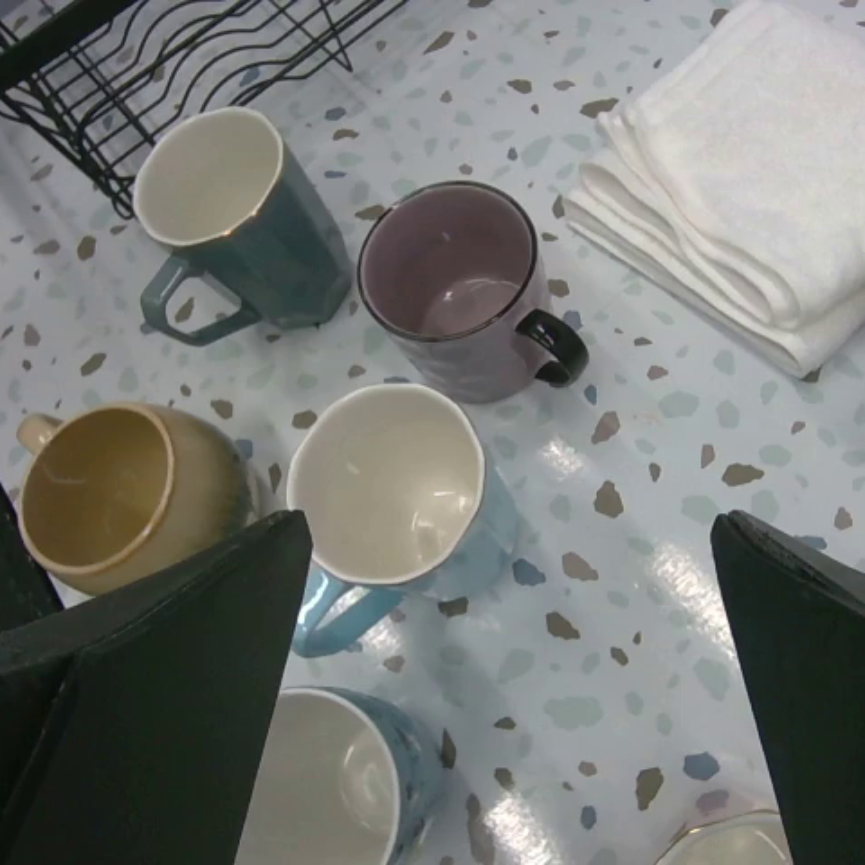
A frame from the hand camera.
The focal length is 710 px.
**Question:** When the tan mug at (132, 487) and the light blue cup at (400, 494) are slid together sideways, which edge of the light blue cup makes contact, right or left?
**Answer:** left

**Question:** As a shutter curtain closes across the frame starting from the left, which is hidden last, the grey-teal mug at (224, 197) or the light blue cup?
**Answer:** the light blue cup

